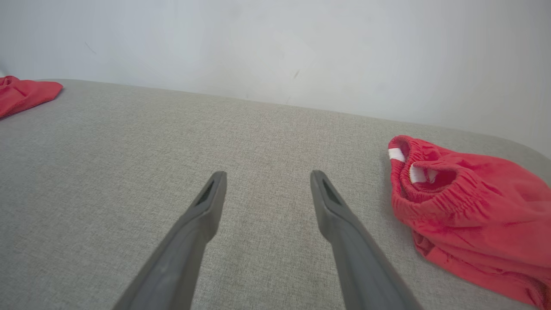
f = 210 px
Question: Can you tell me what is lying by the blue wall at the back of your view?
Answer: The wall is white, not blue.

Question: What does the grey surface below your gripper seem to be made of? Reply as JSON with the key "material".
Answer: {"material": "fabric"}

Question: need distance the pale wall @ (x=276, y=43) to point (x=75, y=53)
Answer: 570 mm

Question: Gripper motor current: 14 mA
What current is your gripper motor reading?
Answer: 14 mA

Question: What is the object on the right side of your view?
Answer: It is a bunched-up red cloth item, possibly a garment, with a gathered edge and a white tag.

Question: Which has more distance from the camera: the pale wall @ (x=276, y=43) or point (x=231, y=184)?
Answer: The pale wall @ (x=276, y=43)

